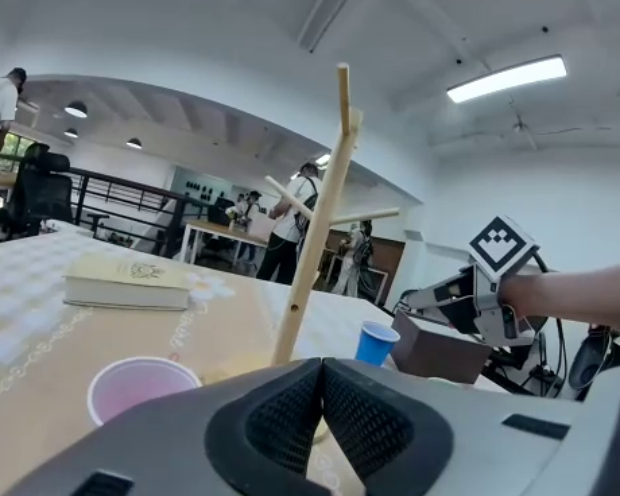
the spot at pixel x=467, y=219 → the spot at pixel x=472, y=194 length (cm) ... 48
estimated 3D distance, the spot at pixel x=217, y=330 to the spot at pixel x=467, y=224 (cm) ... 404
the spot at pixel x=422, y=336 depth (cm) ... 34
camera depth of the spot at pixel x=467, y=219 (cm) ... 308
more distant of the spot at pixel x=333, y=445 / the spot at pixel x=453, y=209 ... spot at pixel x=453, y=209
